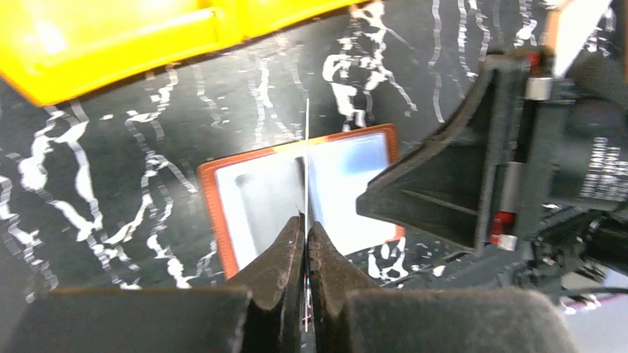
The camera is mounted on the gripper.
(1) side-to-side offset of the small brown leather bifold wallet from fingertips
Options: 0.025 m right | 0.025 m left
Solution: 0.025 m left
(2) how far ahead along the gripper direction is the small brown leather bifold wallet
Options: 0.051 m | 0.090 m
Solution: 0.090 m
